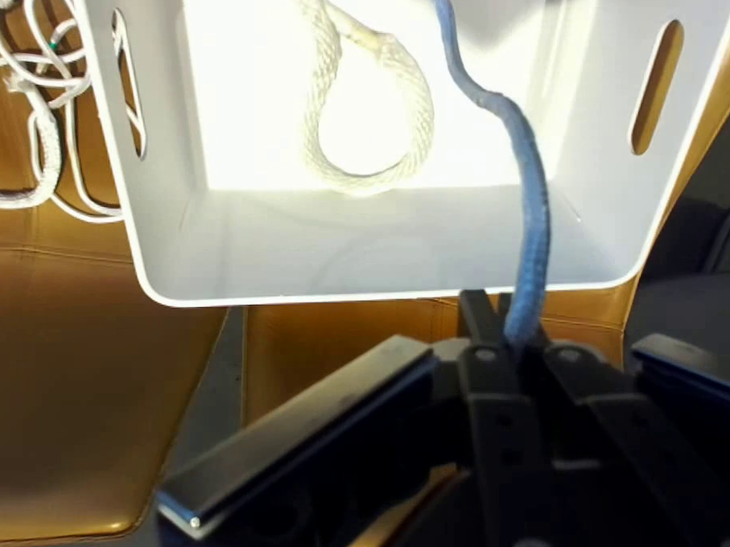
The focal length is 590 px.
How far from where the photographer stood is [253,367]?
54.8 cm

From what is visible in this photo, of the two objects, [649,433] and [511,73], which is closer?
[649,433]

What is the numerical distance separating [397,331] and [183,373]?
21.8 centimetres

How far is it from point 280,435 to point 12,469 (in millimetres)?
442

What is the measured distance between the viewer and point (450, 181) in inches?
22.32

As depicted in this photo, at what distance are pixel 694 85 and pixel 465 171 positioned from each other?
22.1cm

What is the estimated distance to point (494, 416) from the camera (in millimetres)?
101

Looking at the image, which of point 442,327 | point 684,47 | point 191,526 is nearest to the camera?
point 191,526

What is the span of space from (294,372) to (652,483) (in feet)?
1.591

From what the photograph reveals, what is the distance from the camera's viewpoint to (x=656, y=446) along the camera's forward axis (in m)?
0.091

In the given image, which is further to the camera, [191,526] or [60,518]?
[60,518]

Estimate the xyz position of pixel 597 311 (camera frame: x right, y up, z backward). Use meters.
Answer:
(0.252, -0.041, -0.627)

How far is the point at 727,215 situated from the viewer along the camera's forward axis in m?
1.412

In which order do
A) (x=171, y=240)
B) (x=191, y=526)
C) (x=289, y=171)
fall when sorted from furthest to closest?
1. (x=289, y=171)
2. (x=171, y=240)
3. (x=191, y=526)

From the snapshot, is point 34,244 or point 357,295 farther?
point 34,244

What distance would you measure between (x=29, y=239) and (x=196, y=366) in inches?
8.81

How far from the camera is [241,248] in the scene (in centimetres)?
48.1

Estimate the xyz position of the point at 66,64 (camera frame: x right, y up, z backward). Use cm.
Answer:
(-24.8, 17.5, -50.6)

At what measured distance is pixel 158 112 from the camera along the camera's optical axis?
45.2 cm

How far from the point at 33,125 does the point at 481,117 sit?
39.7 cm

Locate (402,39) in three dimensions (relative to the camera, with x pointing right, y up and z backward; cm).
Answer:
(3.2, 19.6, -49.2)

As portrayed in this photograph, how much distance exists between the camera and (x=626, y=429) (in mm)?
95

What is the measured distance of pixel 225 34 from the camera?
487 mm
